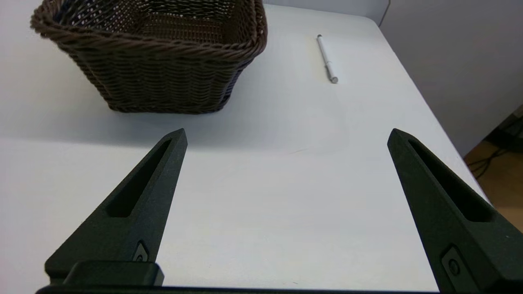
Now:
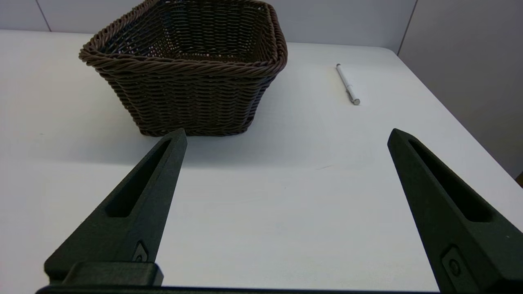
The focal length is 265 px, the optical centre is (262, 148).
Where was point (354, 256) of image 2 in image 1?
[319, 239]
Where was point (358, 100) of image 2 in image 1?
[336, 78]
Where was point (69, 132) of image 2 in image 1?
[27, 103]
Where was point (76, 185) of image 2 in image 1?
[42, 167]
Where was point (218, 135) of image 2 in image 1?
[193, 113]
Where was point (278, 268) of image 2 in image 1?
[249, 252]
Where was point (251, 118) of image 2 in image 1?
[228, 97]
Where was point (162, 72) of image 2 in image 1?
[132, 52]
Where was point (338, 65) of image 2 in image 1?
[319, 36]
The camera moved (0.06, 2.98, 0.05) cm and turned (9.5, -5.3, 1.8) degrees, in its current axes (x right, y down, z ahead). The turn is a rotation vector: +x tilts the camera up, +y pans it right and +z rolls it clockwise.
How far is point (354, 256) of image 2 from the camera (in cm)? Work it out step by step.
Same point in image 1: (319, 239)
Lens distortion: small
Corrected for the turn = (319, 239) rotated by (-9.5, 5.3, -1.8) degrees = (355, 292)
Parallax in y = 292 − 256 = 36 px
Pixels from centre = 292 − 148 = 144 px
Depth = (focal length × move down − pixels from centre × move ahead) / parallax = (265 × 2.98 − 144 × 0.05) / 36 = (789.7 − 7.2) / 36 = 782.5 / 36 = 21.7 cm
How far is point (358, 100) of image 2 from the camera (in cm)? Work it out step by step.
Same point in image 1: (336, 78)
Lens distortion: small
Corrected for the turn = (336, 78) rotated by (-9.5, 5.3, -1.8) degrees = (359, 119)
Parallax in y = 119 − 100 = 19 px
Pixels from centre = 119 − 148 = -29 px
Depth = (focal length × move down − pixels from centre × move ahead) / parallax = (265 × 2.98 − (-29) × 0.05) / 19 = (789.7 − (-1.45)) / 19 = 791.15 / 19 = 41.6 cm
